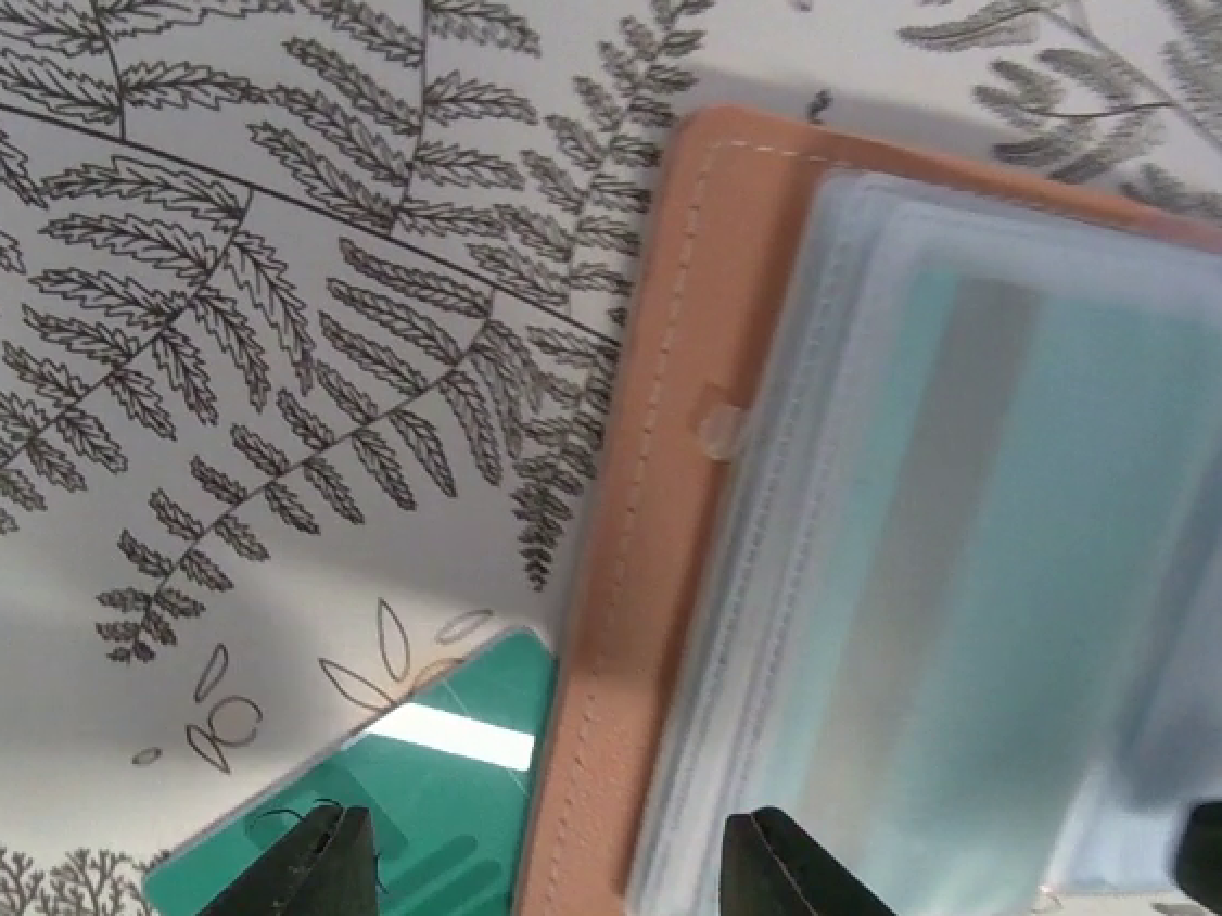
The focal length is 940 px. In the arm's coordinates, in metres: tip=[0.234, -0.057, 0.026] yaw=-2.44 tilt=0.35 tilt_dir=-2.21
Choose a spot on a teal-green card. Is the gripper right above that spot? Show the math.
Teal-green card: pixel (439, 760)
Going straight down, the gripper lands at: (493, 742)
Offset right in the picture ≈ -0.007 m
Offset up in the picture ≈ -0.001 m
Picture right, in the arm's axes = (cos(yaw), sin(yaw)) = (cos(-2.44), sin(-2.44)) = (-0.764, -0.645)
Picture up, in the arm's axes = (-sin(yaw), cos(yaw)) = (0.645, -0.764)
Move = offset right × picture right + offset up × picture up = -0.007 × (-0.764, -0.645) + (-0.001) × (0.645, -0.764) = (0.005, 0.005) m
New position = tip + move = (0.234, -0.057) + (0.005, 0.005) = (0.239, -0.052) m
Length of the move = √(0.005² + 0.005²) = 0.007 m
Lined up (within 0.02 m)? 0.007 < 0.02, so yes
